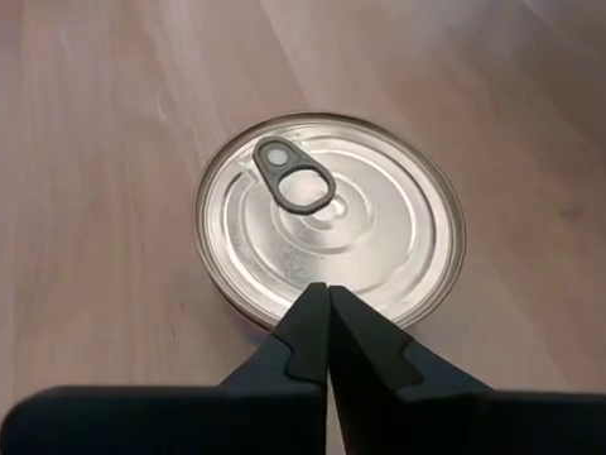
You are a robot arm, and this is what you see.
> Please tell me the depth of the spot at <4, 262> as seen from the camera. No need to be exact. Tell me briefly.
Looks like 0.15 m.
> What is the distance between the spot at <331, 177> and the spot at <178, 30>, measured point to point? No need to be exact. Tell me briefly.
About 0.16 m.
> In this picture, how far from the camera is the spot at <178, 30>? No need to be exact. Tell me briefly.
0.24 m, roughly.
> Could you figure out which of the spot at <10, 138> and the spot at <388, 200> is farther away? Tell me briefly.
Farther: the spot at <10, 138>
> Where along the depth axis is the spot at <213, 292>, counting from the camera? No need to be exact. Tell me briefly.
Maybe 0.16 m.
